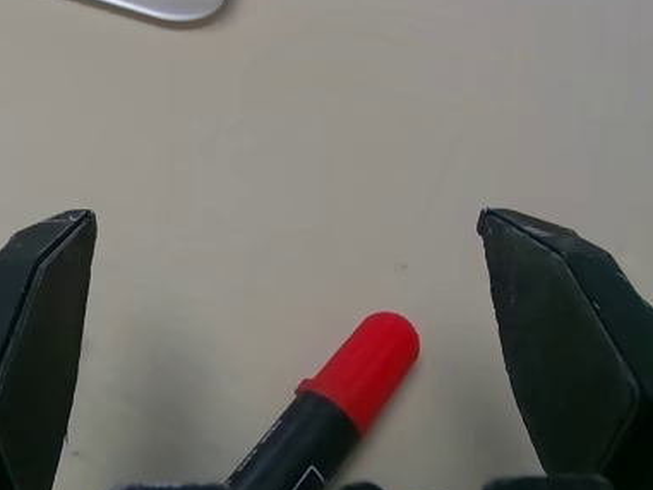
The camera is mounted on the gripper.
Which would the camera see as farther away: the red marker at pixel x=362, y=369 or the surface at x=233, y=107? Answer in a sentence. The more distant is the surface at x=233, y=107.
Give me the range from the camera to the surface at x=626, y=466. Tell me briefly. Maybe 8.7 centimeters.
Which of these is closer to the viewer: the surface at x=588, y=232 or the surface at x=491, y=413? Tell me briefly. Looks like the surface at x=491, y=413.
